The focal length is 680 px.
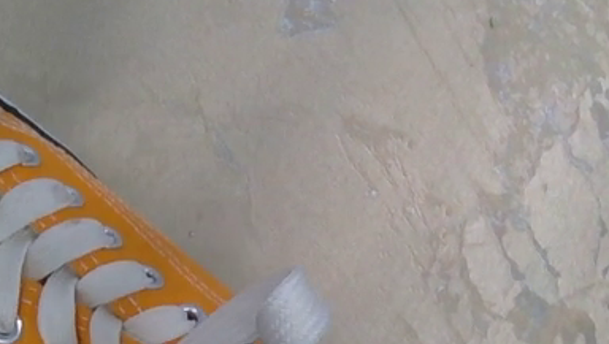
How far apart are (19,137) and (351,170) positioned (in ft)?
0.444

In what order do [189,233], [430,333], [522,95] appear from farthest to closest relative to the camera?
[522,95], [430,333], [189,233]

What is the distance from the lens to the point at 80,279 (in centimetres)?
17.6

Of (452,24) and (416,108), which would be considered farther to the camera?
(452,24)

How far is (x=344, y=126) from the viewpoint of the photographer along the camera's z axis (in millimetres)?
296

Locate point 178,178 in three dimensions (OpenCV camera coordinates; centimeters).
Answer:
(-4.7, 0.3, 25.7)

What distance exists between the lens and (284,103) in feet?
0.946

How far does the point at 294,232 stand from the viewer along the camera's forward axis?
26.6 centimetres

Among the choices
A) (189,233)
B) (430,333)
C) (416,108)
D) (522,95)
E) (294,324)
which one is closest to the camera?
(294,324)

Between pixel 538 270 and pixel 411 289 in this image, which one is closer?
pixel 411 289

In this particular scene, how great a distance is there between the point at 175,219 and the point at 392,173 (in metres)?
0.098

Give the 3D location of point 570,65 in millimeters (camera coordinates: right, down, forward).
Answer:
(141, -56, 366)

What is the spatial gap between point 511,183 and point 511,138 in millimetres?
24

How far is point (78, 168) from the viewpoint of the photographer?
8.05 inches

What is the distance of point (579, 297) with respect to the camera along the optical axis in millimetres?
308

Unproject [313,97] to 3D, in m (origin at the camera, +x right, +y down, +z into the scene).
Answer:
(0.004, -0.031, 0.295)

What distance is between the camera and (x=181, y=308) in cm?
17.7

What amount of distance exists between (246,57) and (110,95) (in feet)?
0.197

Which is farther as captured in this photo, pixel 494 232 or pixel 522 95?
pixel 522 95

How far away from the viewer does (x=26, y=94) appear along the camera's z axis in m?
0.249

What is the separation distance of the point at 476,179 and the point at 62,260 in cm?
19.6

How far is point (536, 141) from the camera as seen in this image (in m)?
0.336

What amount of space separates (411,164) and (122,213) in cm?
14.4
